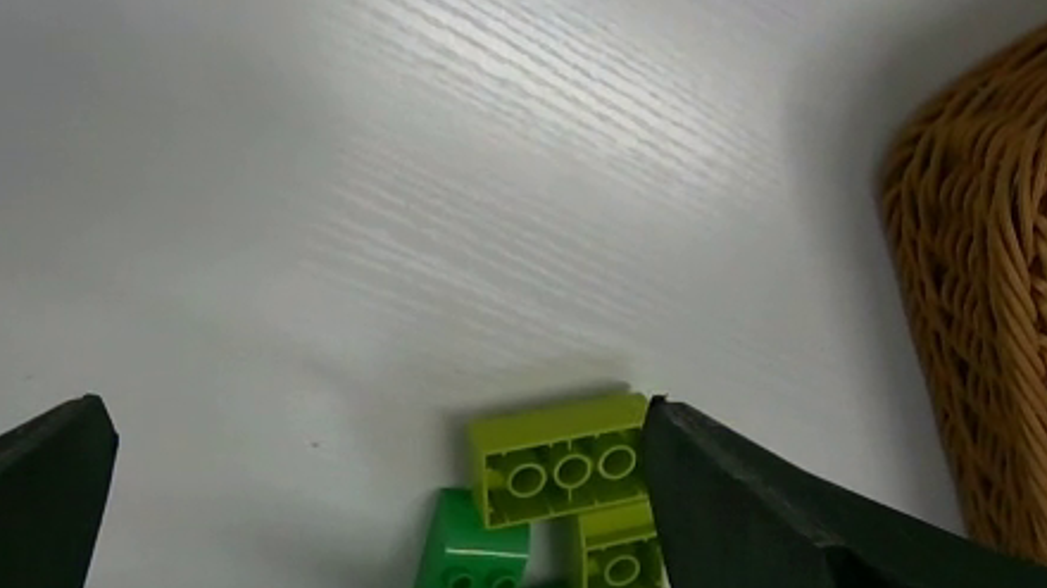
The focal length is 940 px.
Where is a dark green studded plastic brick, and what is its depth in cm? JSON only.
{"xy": [472, 563], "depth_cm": 32.1}
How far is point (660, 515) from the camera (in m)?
0.140
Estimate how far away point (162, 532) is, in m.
0.313
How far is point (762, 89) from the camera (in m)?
0.294
